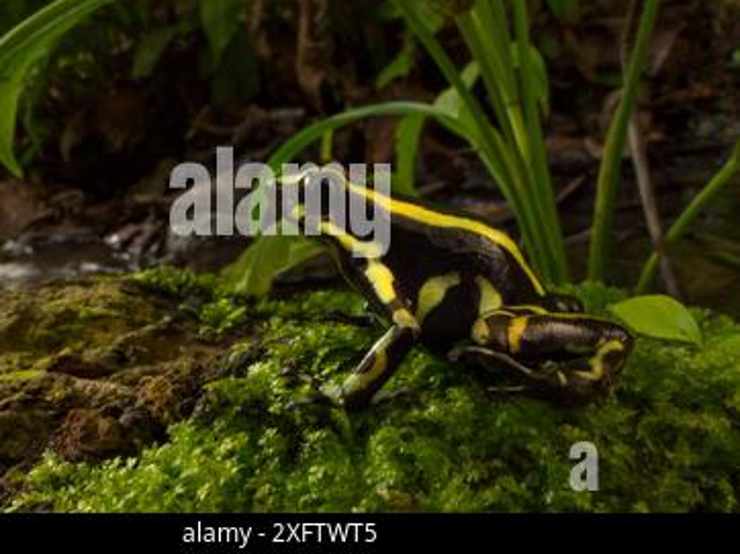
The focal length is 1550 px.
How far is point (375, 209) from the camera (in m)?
0.14
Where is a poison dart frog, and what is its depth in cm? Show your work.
Location: (460, 301)
Edges: (276, 182), (612, 383)
Size in pixels = sqrt((612 - 276)^2 + (383 - 182)^2) = 392 px
True size: about 3.5 cm
Distance from the camera = focal length * true size / size in pixels = 1550 * 3.5 / 392 = 13.8 cm
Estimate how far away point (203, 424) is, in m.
0.14
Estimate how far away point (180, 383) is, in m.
0.14
